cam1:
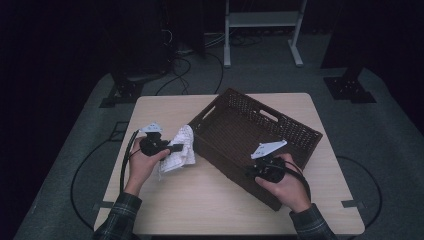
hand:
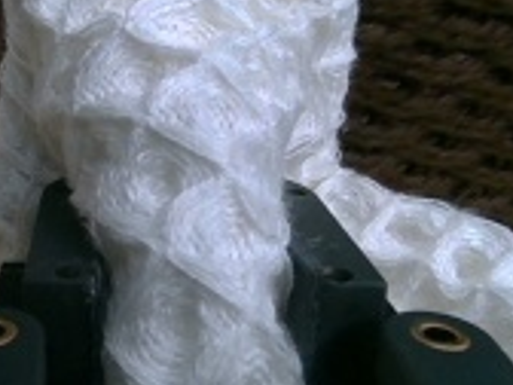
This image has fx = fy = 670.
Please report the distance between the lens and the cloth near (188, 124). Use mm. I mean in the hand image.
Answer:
77 millimetres
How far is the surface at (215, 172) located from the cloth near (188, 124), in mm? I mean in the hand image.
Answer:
7 millimetres
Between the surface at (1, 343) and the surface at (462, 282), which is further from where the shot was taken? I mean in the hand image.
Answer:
The surface at (462, 282)
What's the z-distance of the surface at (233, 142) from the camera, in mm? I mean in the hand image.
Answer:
79 millimetres
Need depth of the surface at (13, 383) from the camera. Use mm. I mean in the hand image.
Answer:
59 millimetres
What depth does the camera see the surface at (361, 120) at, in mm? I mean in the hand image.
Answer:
178 millimetres
